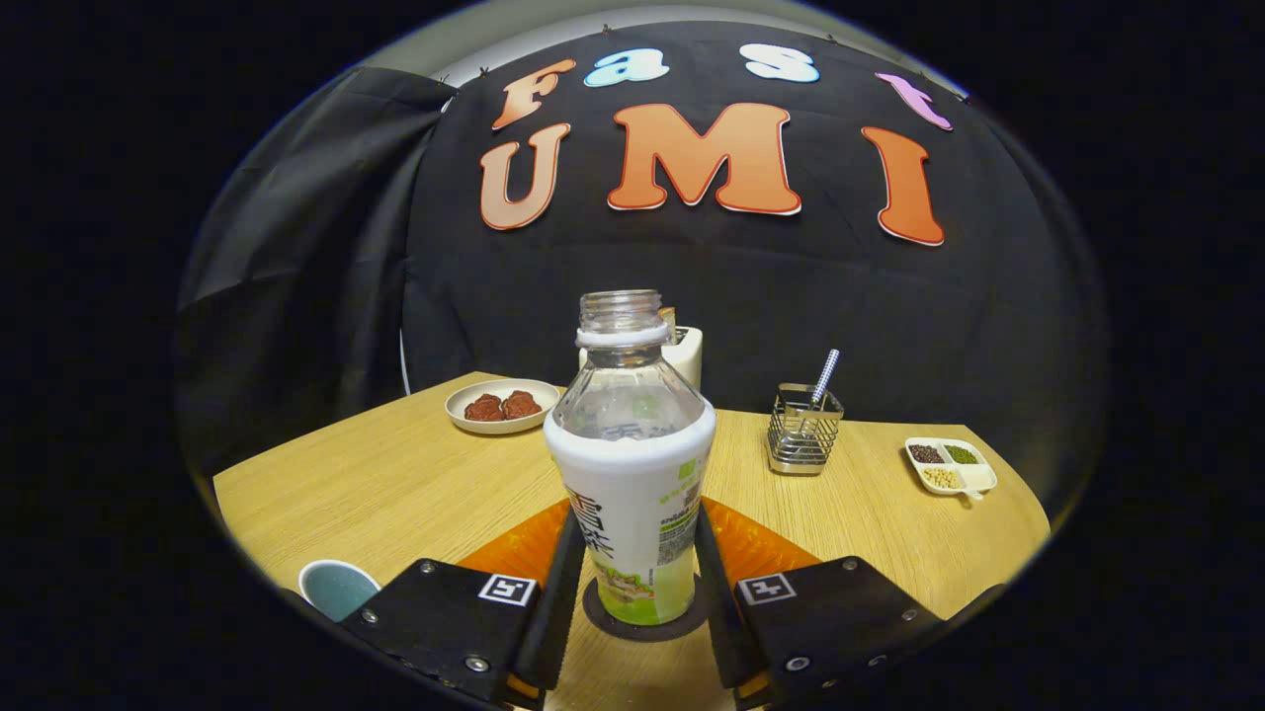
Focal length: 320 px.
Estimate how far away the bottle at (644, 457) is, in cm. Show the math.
True size ≈ 4.9 cm
Edges: (546, 445), (705, 465)
Size in the image = √((705 - 546)² + (465 - 445)²) = 160 px
Depth = focal length × true size / size in the image = 320 × 4.9 / 160 = 9.8 cm
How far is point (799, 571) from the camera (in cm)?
6.8
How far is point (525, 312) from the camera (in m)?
0.662
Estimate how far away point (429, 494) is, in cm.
27.8
